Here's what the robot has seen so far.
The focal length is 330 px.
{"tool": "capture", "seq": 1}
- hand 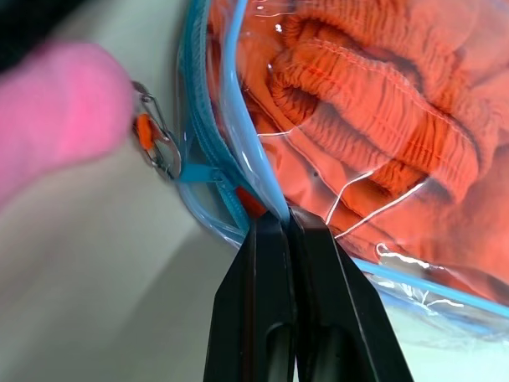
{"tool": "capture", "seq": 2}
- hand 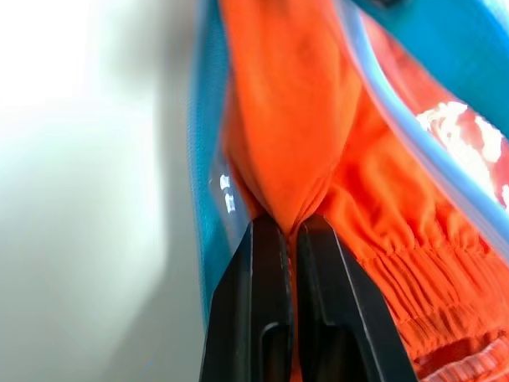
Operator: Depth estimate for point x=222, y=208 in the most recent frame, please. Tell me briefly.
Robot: 93 mm from the camera.
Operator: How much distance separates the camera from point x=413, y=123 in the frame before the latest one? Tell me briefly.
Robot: I'd estimate 119 mm.
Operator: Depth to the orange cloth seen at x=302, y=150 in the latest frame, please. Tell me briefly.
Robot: It's about 91 mm away.
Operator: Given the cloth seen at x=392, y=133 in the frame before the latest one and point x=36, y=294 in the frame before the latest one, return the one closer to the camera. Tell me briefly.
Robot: point x=36, y=294 in the frame before the latest one
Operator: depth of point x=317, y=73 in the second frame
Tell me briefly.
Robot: It's about 97 mm away.
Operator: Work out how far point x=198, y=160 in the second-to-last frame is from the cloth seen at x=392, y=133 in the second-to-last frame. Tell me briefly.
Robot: My estimate is 69 mm.
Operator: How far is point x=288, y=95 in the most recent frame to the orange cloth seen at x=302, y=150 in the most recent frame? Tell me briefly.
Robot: approx 16 mm
